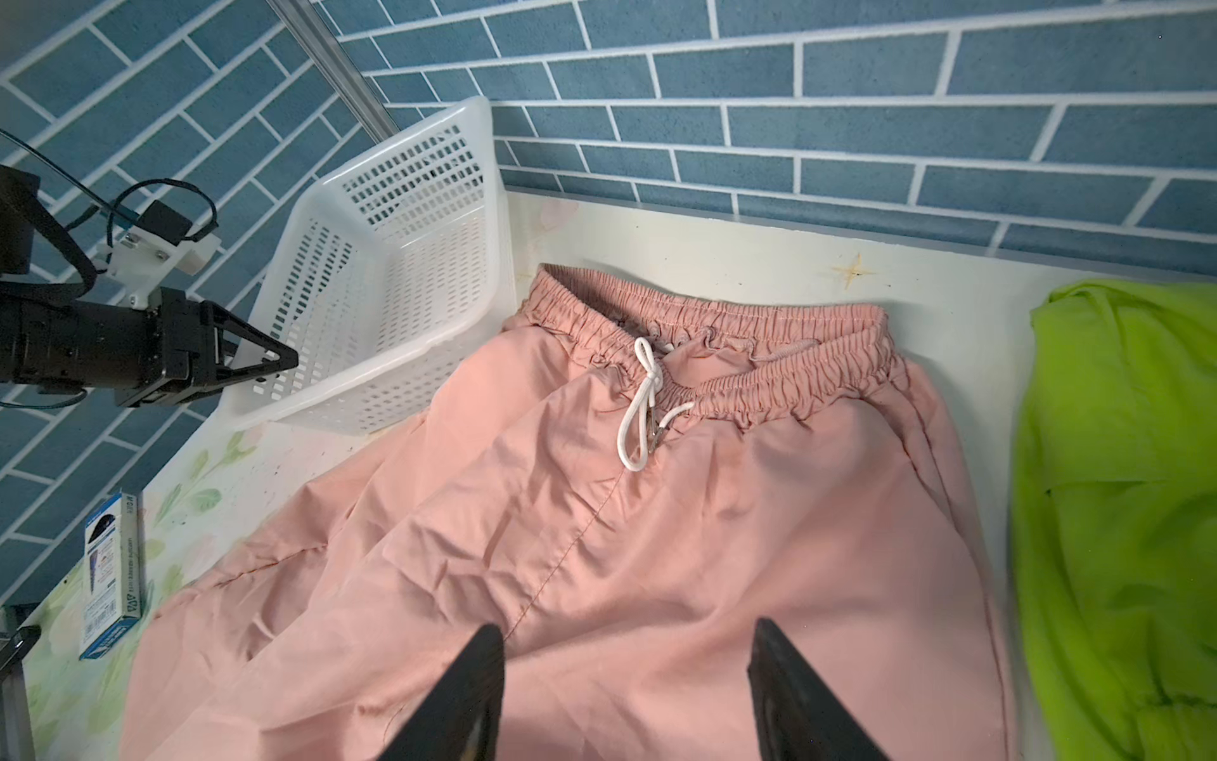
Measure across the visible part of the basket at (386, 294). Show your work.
Physical size ≈ 32.3 cm
Edges: (243, 428), (495, 161)
Apparent size = √((495 - 243)² + (428 - 161)²) = 367 px
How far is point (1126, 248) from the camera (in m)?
0.290
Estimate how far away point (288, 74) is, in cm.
56.9
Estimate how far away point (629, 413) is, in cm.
31.7
